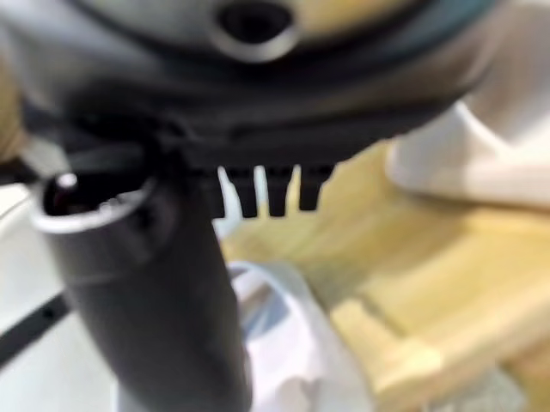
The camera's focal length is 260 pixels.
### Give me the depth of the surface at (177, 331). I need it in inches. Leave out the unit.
2.7

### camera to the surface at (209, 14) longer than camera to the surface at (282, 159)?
nope

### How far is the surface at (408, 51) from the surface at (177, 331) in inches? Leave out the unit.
3.2

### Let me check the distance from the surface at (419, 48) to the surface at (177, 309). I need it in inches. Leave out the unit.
3.0

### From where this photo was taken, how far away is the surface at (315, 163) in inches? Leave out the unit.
2.9

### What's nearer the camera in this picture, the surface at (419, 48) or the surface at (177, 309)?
surface at (419, 48)

